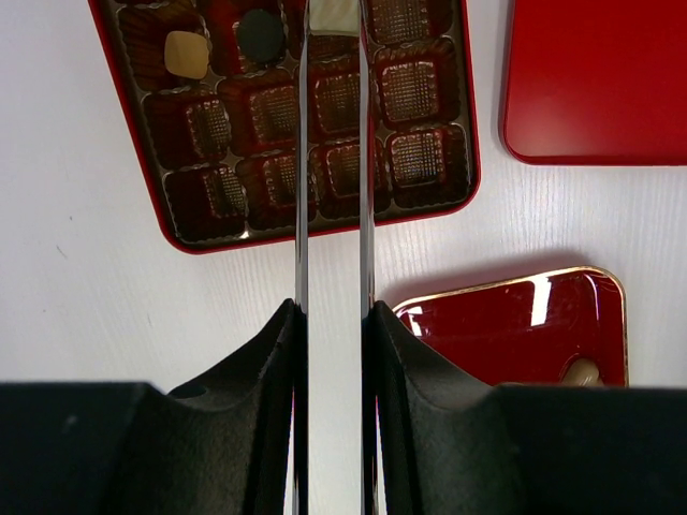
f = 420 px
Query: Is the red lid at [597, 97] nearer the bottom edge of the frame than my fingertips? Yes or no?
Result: no
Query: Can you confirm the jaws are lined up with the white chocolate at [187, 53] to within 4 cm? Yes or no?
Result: no
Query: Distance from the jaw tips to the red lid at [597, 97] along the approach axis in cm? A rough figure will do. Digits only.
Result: 16
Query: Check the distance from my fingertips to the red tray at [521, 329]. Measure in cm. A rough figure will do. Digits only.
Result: 21
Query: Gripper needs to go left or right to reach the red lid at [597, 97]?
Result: right
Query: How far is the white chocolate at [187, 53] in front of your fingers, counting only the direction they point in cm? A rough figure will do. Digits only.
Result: 17
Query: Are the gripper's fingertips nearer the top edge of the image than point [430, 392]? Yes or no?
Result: yes
